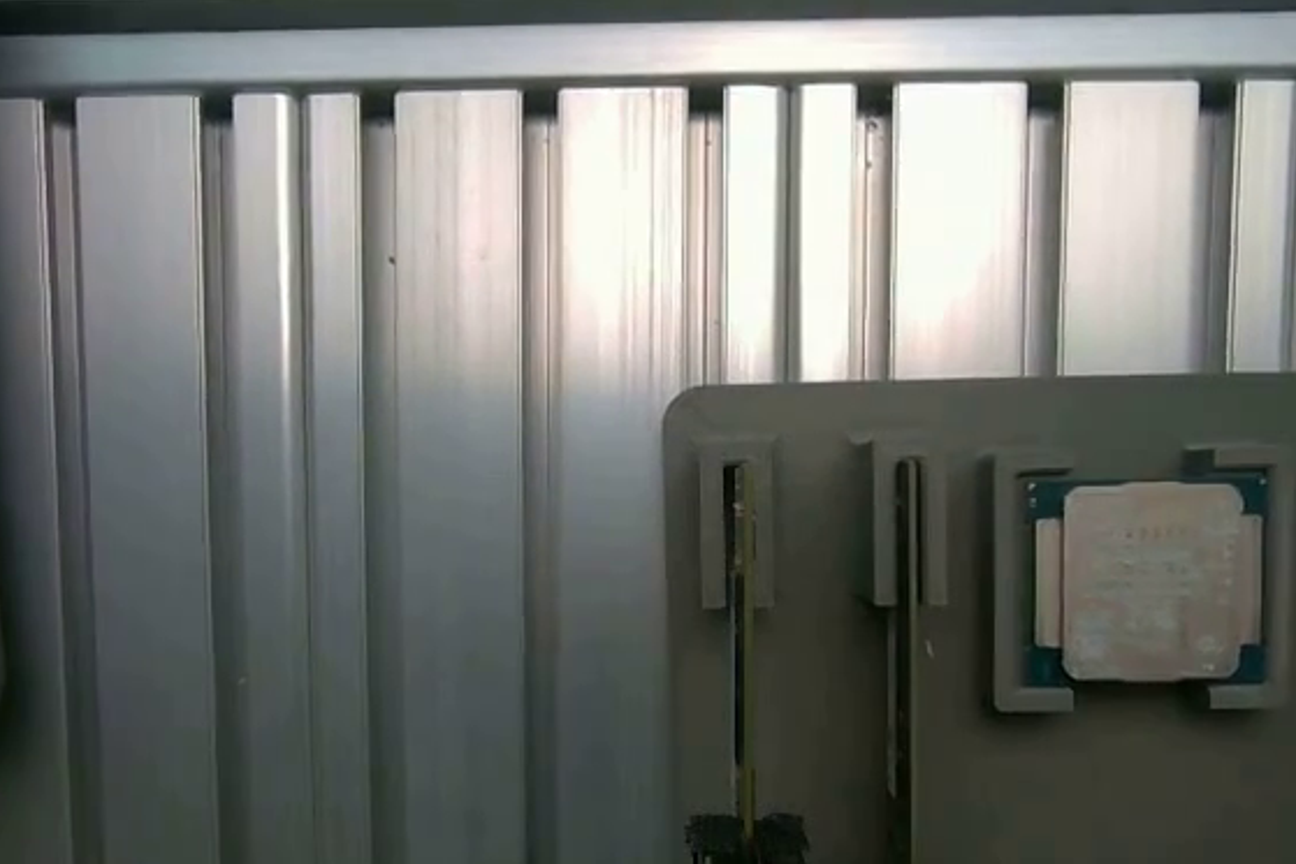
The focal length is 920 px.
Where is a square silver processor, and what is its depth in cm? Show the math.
Position in the image: (1160, 559)
Endpoints: (1149, 682), (1156, 483)
Span in the image = sqrt((1156 - 1149)**2 + (682 - 483)**2) = 199 px
Physical span ~ 4.4 cm
Depth = focal length * physical span / span in the image = 920 * 4.4 / 199 = 20.3 cm
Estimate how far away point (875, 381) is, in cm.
21.4
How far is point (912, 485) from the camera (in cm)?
18.7
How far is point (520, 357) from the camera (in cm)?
22.5
